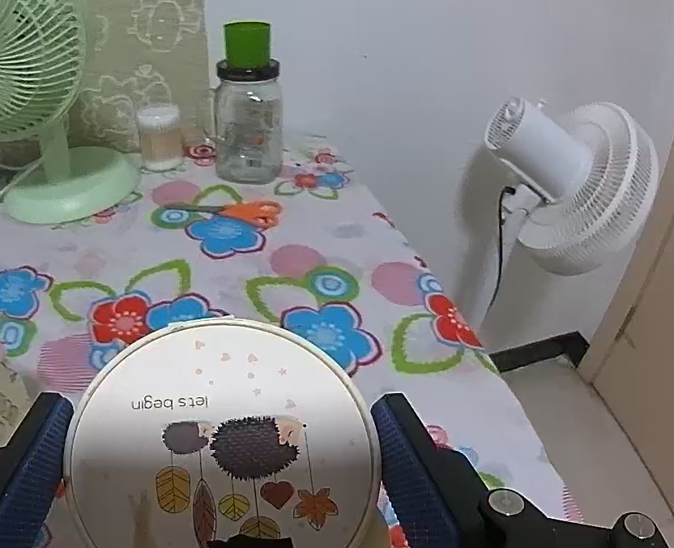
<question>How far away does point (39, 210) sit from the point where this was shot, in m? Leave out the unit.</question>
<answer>0.482</answer>
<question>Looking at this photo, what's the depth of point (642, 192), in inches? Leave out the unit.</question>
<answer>24.2</answer>
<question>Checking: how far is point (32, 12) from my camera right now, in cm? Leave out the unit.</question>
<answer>32.0</answer>
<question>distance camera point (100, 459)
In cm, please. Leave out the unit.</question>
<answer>9.8</answer>
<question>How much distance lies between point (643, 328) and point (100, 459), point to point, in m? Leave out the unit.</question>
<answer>1.382</answer>
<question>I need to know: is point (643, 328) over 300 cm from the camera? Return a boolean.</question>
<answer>False</answer>
